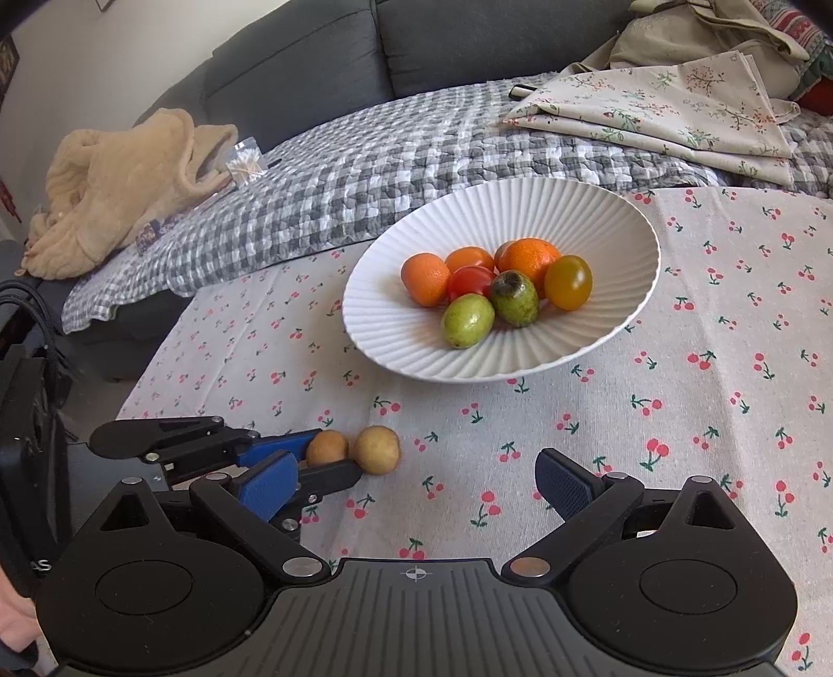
Operator: If I add a logo on one half, which half keeps it off the part of the floral cloth at <707, 111>, right or left?
Robot: left
Operator: Which half of the photo, right or left, would you crop off to get rid of the part of the floral cloth at <707, 111>?
Robot: right
Operator: If the white ribbed bowl at <585, 220> were pushed sideways toward the image's middle, would it go right or left?
Robot: left
Operator: Is the claim 'the white ribbed bowl at <585, 220> is not on the right side of the photo' correct?
Robot: no
